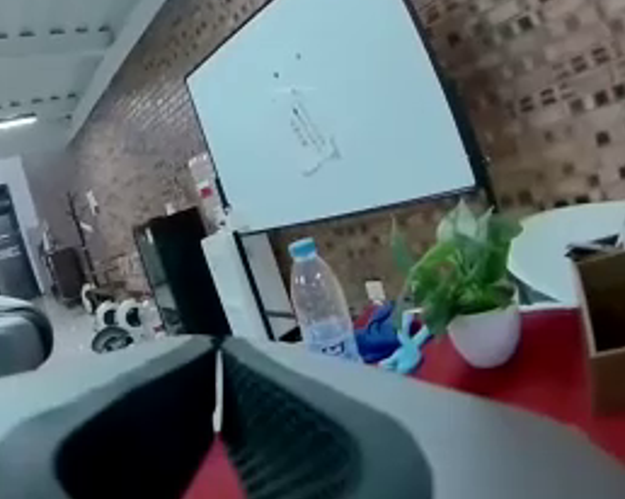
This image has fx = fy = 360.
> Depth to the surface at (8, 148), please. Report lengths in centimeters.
349.7 cm.
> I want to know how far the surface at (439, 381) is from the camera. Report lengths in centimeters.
49.5 cm.
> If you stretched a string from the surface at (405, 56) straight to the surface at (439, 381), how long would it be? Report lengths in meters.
0.926 m.
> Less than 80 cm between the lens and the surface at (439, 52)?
No.
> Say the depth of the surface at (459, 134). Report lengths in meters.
1.046 m.
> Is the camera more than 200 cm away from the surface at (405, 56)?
No.
